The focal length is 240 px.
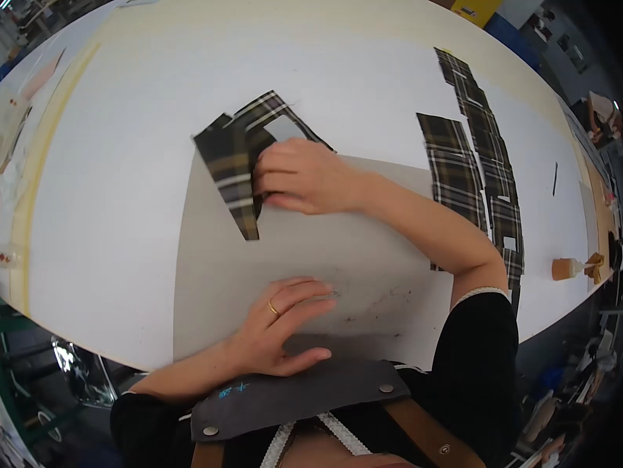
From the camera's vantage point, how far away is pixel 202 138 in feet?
0.85

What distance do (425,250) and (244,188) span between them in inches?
9.51

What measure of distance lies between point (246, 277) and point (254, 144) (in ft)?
0.60

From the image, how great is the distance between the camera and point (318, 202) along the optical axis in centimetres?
27.3

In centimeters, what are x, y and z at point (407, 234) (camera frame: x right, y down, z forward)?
(12.3, 0.0, 29.0)

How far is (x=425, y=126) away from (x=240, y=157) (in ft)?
1.25

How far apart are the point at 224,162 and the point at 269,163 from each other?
5.2 centimetres

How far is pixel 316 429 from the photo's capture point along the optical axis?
0.17 m

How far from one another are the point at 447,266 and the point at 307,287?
0.662ft

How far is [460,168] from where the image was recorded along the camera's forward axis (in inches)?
16.30

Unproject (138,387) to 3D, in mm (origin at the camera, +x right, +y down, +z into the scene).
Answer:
(-239, 225, 224)

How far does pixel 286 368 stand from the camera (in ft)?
0.73

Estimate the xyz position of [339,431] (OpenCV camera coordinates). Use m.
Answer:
(0.031, 0.173, 0.158)

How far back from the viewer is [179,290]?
303 mm

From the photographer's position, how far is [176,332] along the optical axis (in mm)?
296

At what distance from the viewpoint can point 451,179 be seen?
40.2cm

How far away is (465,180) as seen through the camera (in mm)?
412
